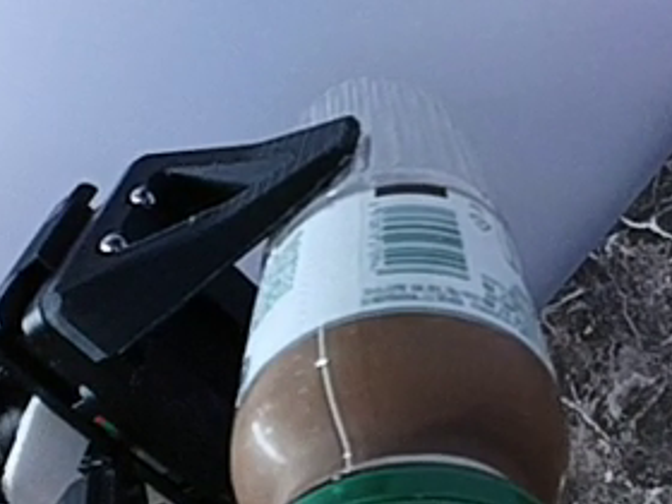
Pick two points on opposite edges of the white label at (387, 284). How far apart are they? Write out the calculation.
True size ≈ 4.6 cm
Edges: (258, 296), (521, 272)
Size in pixels = sqrt((521 - 258)^2 + (296 - 272)^2) = 264 px
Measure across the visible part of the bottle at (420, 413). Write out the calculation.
True size ≈ 4.6 cm
Edges: (236, 424), (557, 405)
Size in pixels = sqrt((557 - 236)^2 + (424 - 405)^2) = 322 px
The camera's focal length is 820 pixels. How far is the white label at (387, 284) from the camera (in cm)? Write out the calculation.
Distance = focal length * true size / size in pixels = 820 * 4.6 / 264 = 14.3 cm
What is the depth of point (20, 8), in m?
0.545
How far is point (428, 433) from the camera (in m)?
0.102
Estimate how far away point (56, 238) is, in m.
0.197
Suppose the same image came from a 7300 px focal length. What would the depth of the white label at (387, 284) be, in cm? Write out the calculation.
Distance = focal length * true size / size in pixels = 7300 * 4.6 / 264 = 127.2 cm
